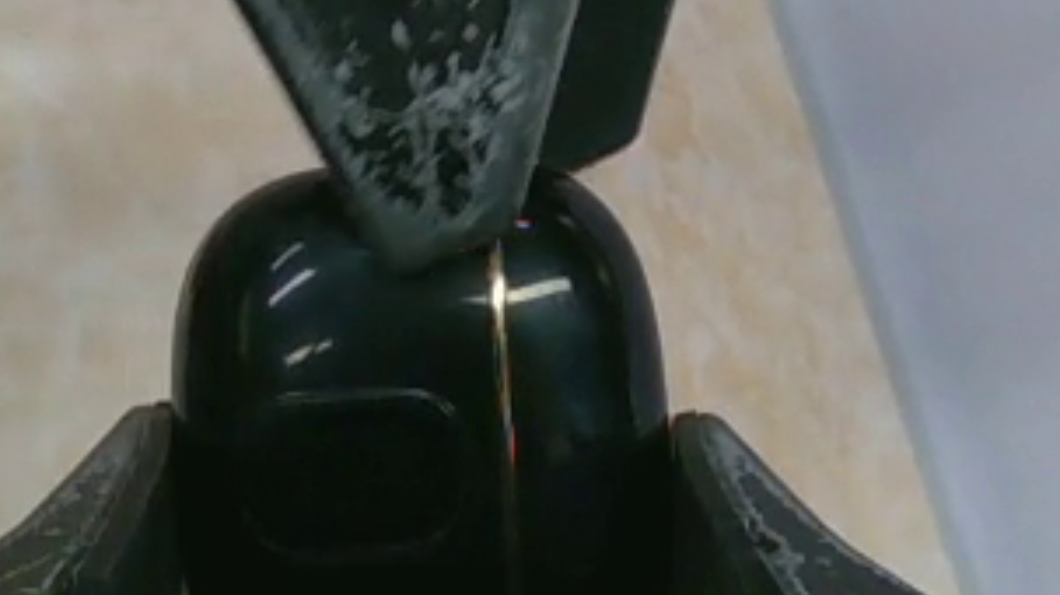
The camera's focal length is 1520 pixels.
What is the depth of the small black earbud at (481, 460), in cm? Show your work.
Real size ≈ 4.2 cm
Edge pixels: (180, 460), (666, 460)
Size in the image = 666 - 180 = 486 px
Distance = focal length · real size / size in the image = 1520 · 4.2 / 486 = 13.1 cm
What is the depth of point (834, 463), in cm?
60.5
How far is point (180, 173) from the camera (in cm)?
46.7
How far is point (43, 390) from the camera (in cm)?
42.4
